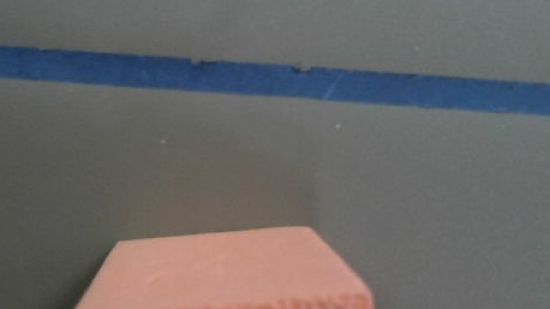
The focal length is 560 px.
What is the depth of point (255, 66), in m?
0.171
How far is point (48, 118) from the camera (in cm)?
16.9
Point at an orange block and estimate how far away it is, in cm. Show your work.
Position in the image: (259, 301)
Endpoints: (81, 299), (371, 299)
Span in the image = 371 - 81 = 290 px
True span: about 6.1 cm
Distance from the camera = focal length * true span / span in the image = 560 * 6.1 / 290 = 11.8 cm
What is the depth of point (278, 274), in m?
0.128
